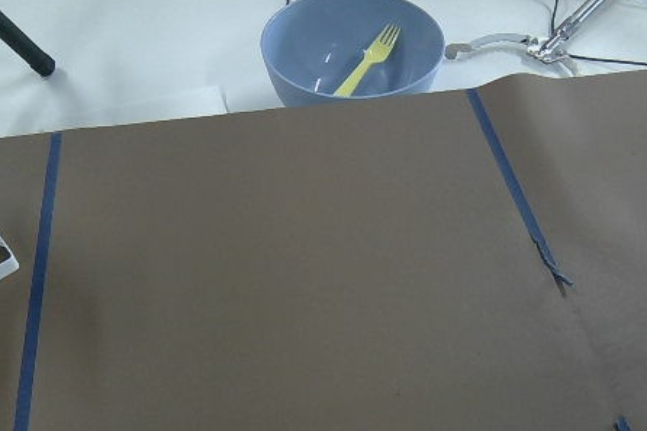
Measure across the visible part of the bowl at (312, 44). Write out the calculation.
Physical span ≈ 19.5 cm
Edges: (262, 54), (441, 34)
Span in the image = √((441 − 262)² + (54 − 34)²) = 180 px
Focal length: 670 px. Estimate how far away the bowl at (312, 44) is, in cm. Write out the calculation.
Depth = focal length × physical span / span in the image = 670 × 19.5 / 180 = 72.6 cm
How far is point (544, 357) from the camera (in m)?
0.49
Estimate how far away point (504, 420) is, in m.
0.46
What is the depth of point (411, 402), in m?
0.47
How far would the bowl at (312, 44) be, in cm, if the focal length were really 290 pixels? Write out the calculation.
Depth = focal length × physical span / span in the image = 290 × 19.5 / 180 = 31.4 cm
